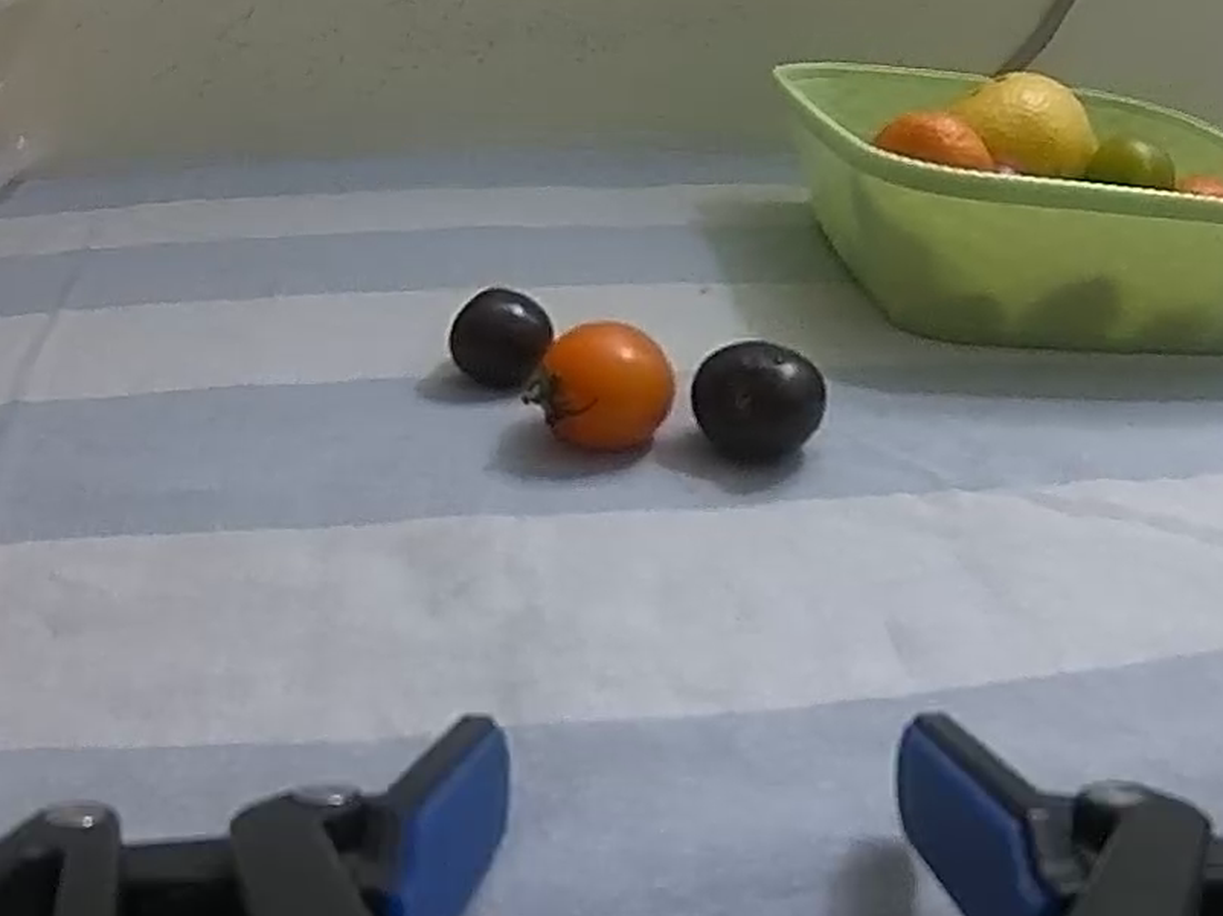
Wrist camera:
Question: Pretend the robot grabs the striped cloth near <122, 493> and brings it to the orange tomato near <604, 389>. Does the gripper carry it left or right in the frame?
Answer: Right.

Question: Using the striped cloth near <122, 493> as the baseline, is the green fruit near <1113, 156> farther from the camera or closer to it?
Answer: Farther.

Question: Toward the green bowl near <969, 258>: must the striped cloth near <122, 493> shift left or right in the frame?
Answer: Right.

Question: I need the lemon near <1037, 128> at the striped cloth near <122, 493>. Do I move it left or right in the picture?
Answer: Left.

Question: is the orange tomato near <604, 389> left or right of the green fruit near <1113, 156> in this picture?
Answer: Left.

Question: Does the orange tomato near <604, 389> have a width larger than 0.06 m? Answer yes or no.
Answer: No.

